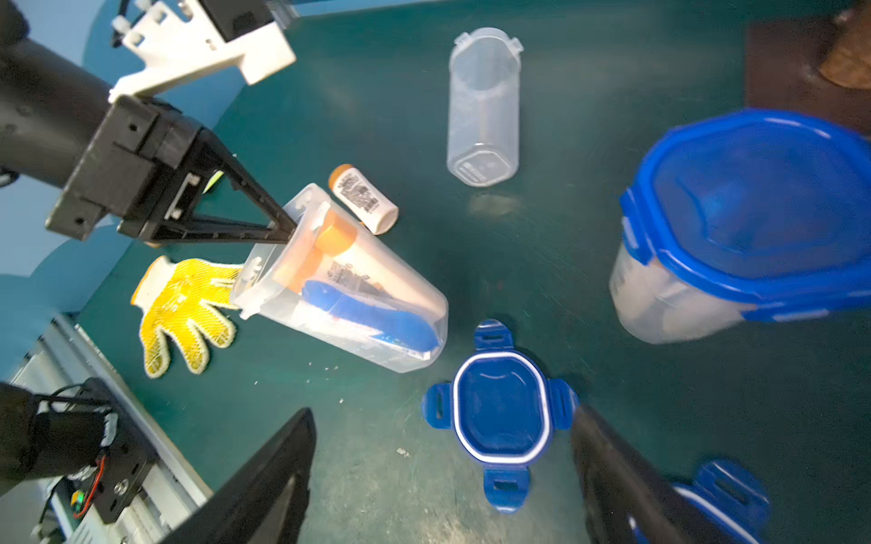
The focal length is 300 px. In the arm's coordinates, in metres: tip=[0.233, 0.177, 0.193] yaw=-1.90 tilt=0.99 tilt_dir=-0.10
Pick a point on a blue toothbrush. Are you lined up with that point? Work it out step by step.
Blue toothbrush: pixel (378, 313)
Going straight down, the gripper lands at: (510, 429)
Error right in the image ≈ -0.074 m
Error up in the image ≈ 0.067 m
Image right, in the arm's axes = (cos(yaw), sin(yaw)) = (cos(-1.90), sin(-1.90)) = (-0.323, -0.946)
Image up, in the arm's axes = (-sin(yaw), cos(yaw)) = (0.946, -0.323)
Move = error right × image right + error up × image up = -0.074 × (-0.323, -0.946) + 0.067 × (0.946, -0.323) = (0.087, 0.048) m
Target = tip + move = (0.233, 0.177) + (0.087, 0.048) = (0.320, 0.225) m
Length of the move = √(0.087² + 0.048²) = 0.099 m
Lined up (within 0.02 m)? 0.099 ≥ 0.02, so no
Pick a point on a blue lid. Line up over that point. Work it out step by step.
Blue lid: pixel (501, 424)
Going straight down, the gripper lands at: (510, 429)
Error right in the image ≈ -0.006 m
Error up in the image ≈ 0.003 m
Image right, in the arm's axes = (cos(yaw), sin(yaw)) = (cos(-1.90), sin(-1.90)) = (-0.323, -0.946)
Image up, in the arm's axes = (-sin(yaw), cos(yaw)) = (0.946, -0.323)
Move = error right × image right + error up × image up = -0.006 × (-0.323, -0.946) + 0.003 × (0.946, -0.323) = (0.005, 0.005) m
Target = tip + move = (0.233, 0.177) + (0.005, 0.005) = (0.238, 0.182) m
Length of the move = √(0.005² + 0.005²) = 0.007 m
Lined up to begin with (within 0.02 m)? 0.007 < 0.02, so yes
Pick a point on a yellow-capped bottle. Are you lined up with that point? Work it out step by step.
Yellow-capped bottle: pixel (337, 237)
Going straight down, the gripper lands at: (510, 429)
Error right in the image ≈ -0.080 m
Error up in the image ≈ 0.099 m
Image right, in the arm's axes = (cos(yaw), sin(yaw)) = (cos(-1.90), sin(-1.90)) = (-0.323, -0.946)
Image up, in the arm's axes = (-sin(yaw), cos(yaw)) = (0.946, -0.323)
Move = error right × image right + error up × image up = -0.080 × (-0.323, -0.946) + 0.099 × (0.946, -0.323) = (0.119, 0.044) m
Target = tip + move = (0.233, 0.177) + (0.119, 0.044) = (0.352, 0.221) m
Length of the move = √(0.119² + 0.044²) = 0.127 m
Lined up (within 0.02 m)? 0.127 ≥ 0.02, so no
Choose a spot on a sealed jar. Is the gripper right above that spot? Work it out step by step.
Sealed jar: pixel (734, 225)
Going straight down, the gripper lands at: (510, 429)
Error right in the image ≈ 0.119 m
Error up in the image ≈ 0.072 m
Image right, in the arm's axes = (cos(yaw), sin(yaw)) = (cos(-1.90), sin(-1.90)) = (-0.323, -0.946)
Image up, in the arm's axes = (-sin(yaw), cos(yaw)) = (0.946, -0.323)
Move = error right × image right + error up × image up = 0.119 × (-0.323, -0.946) + 0.072 × (0.946, -0.323) = (0.030, -0.136) m
Target = tip + move = (0.233, 0.177) + (0.030, -0.136) = (0.263, 0.041) m
Length of the move = √(0.030² + (-0.136)²) = 0.139 m
Lined up (within 0.02 m)? 0.139 ≥ 0.02, so no
